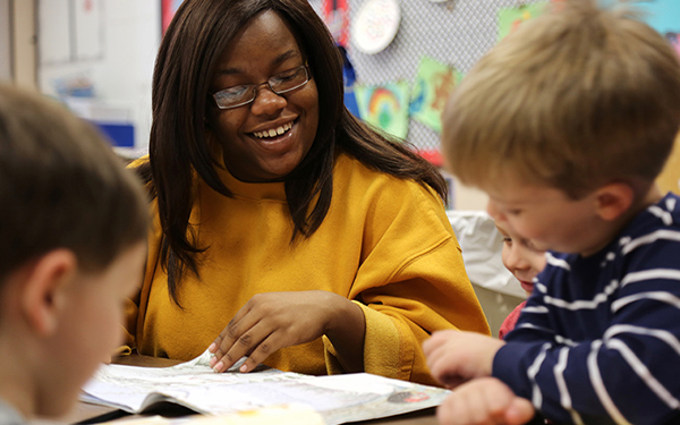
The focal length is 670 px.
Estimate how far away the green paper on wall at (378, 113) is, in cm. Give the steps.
Opposite edges: (402, 80), (402, 139)
True size ~ 19.6 cm
Size in the image = 139 - 80 = 59 px
Distance = focal length * true size / size in the image = 670 * 19.6 / 59 = 222.6 cm
